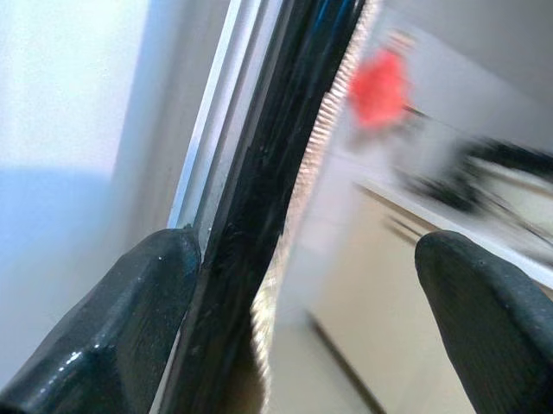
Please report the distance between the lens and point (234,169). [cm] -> The depth is 9.4 centimeters.
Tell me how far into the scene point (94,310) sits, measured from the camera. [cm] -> Maybe 6.1 centimeters.
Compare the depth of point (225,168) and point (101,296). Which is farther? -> That would be point (225,168).
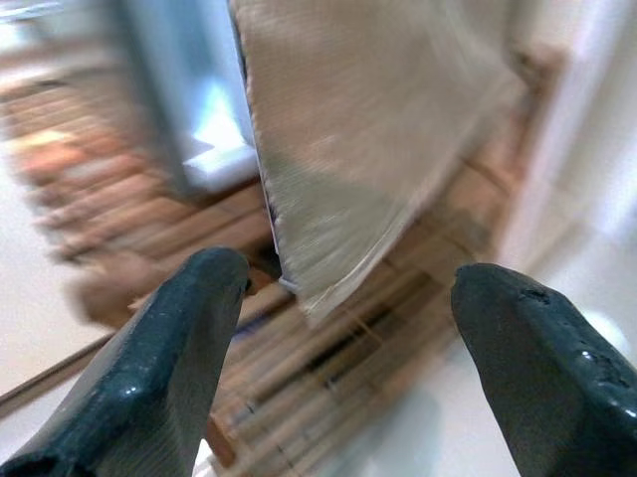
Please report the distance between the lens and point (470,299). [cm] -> The depth is 9.4 centimeters.
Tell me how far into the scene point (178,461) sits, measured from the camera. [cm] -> Maybe 6.7 centimeters.
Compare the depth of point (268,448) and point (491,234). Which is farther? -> That would be point (491,234).
